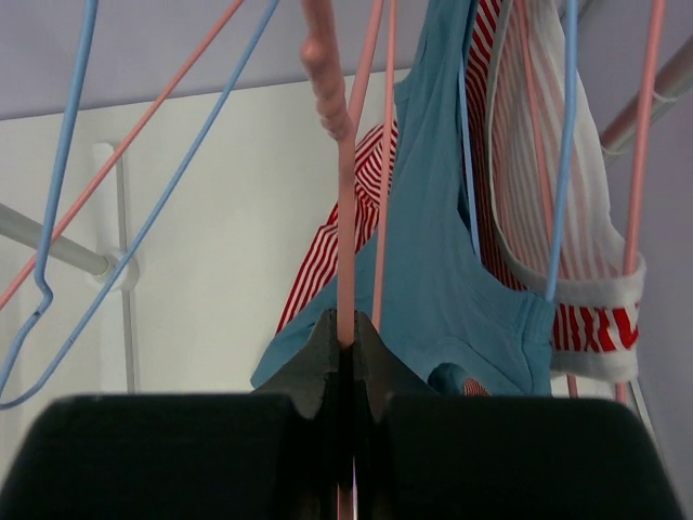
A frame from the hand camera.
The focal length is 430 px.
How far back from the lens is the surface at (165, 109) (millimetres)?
621 millimetres
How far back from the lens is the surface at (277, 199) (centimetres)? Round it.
58 centimetres
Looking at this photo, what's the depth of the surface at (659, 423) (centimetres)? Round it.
51 centimetres
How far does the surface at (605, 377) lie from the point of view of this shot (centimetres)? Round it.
18 centimetres
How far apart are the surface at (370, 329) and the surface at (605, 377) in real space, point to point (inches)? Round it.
5 inches
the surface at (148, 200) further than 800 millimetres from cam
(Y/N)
N
